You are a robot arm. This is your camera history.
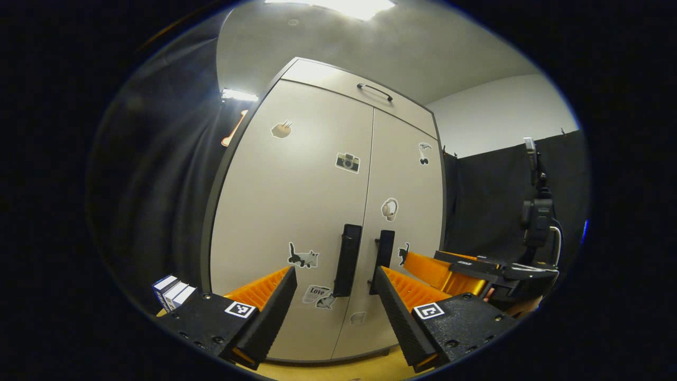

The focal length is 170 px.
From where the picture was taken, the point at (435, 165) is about 16.1 inches away.
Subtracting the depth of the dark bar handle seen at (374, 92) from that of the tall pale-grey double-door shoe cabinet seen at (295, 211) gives -5.1 inches.
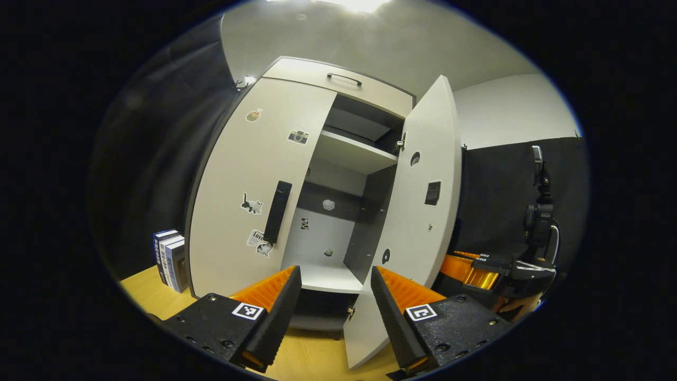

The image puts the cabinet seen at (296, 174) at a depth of 14.5 inches.
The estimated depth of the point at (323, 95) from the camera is 15.6 inches.
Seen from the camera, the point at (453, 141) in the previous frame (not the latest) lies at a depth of 50.4 inches.
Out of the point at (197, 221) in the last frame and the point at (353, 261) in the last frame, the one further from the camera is the point at (353, 261) in the last frame.
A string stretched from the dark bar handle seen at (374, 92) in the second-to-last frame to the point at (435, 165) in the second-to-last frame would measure 11.4 inches.
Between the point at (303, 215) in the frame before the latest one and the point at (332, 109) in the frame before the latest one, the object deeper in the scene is the point at (332, 109) in the frame before the latest one.
